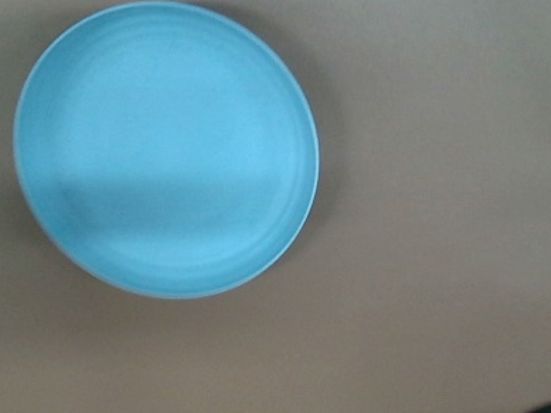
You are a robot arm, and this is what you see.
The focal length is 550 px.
What is the distance between the camera and the blue plate, in inches? Digits only. Answer: 15
how wide the blue plate is, in inches? Digits only. Answer: 8
